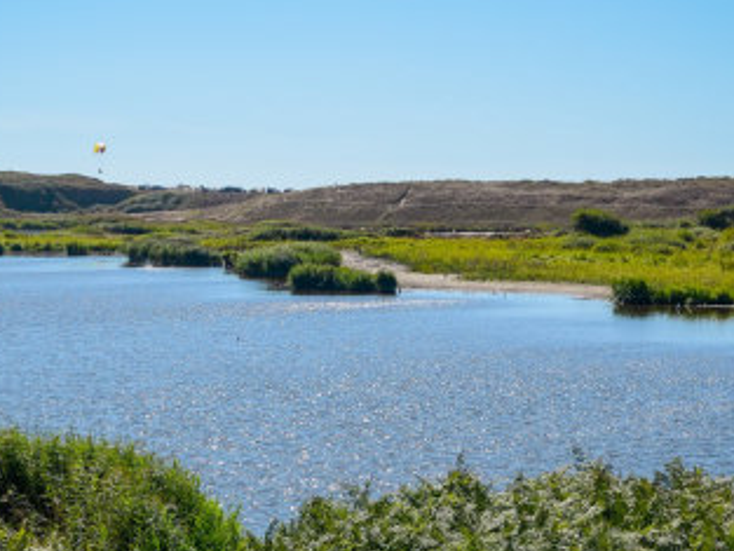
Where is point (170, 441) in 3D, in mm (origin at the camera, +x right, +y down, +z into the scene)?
(-3536, 2982, 19888)

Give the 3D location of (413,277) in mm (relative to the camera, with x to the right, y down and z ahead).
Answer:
(2438, 151, 60852)

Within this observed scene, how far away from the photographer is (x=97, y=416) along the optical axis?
870 inches

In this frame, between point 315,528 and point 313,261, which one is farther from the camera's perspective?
point 313,261

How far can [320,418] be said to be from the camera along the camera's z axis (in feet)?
73.3

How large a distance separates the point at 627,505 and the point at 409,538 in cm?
250

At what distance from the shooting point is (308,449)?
770 inches

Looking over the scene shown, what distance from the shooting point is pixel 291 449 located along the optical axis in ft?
64.1

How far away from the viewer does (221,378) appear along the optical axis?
27069 millimetres

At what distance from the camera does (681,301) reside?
46946mm

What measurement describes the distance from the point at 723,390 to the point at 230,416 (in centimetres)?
1147

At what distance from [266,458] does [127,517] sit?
6400 millimetres

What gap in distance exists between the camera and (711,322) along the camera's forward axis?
137 ft

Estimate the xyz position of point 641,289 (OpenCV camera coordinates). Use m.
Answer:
(11.24, 0.61, 47.51)

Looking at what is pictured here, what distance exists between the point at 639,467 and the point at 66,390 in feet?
43.0

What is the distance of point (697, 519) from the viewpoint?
34.5 feet

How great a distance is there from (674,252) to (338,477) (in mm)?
52355

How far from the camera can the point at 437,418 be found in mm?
22549

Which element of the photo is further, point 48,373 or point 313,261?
point 313,261

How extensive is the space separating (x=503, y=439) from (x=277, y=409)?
5.06 m

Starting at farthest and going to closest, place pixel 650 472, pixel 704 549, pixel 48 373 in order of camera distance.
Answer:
pixel 48 373 > pixel 650 472 > pixel 704 549

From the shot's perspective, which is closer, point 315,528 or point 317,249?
point 315,528

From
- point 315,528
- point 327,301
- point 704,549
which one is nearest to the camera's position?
point 704,549
